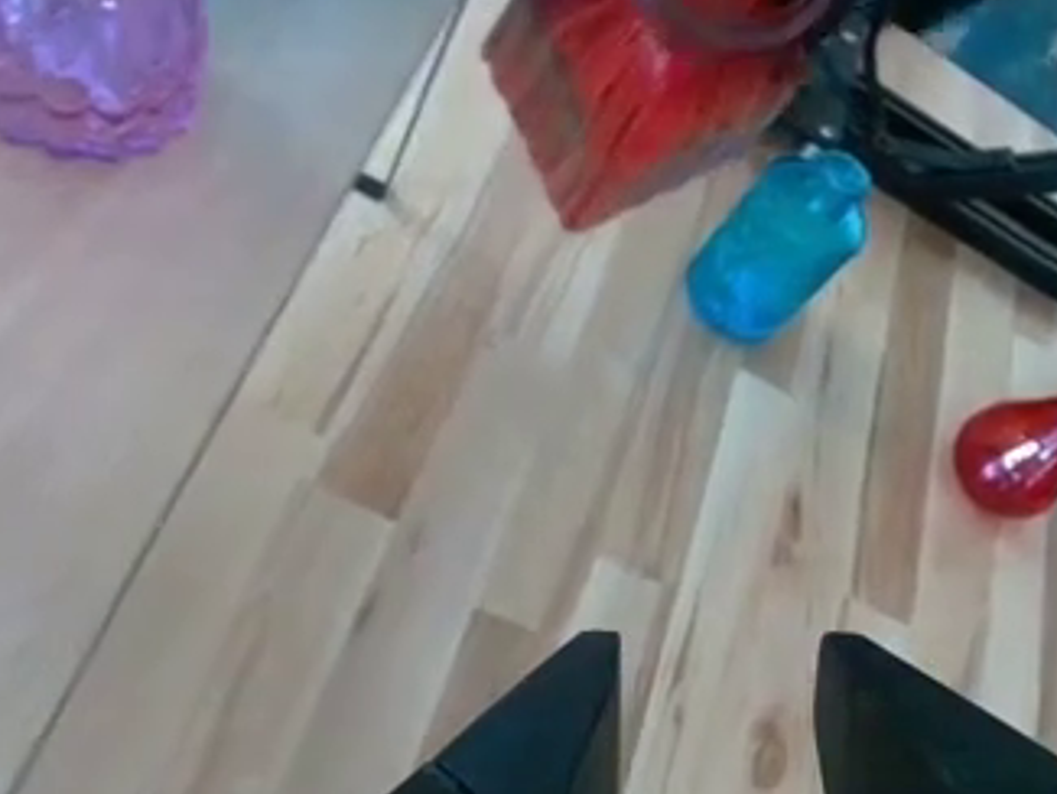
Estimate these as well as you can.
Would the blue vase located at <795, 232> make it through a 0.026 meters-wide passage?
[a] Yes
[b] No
[b] No
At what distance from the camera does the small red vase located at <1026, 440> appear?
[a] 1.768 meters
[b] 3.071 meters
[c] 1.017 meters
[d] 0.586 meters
[d] 0.586 meters
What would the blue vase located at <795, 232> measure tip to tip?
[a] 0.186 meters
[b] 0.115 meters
[b] 0.115 meters
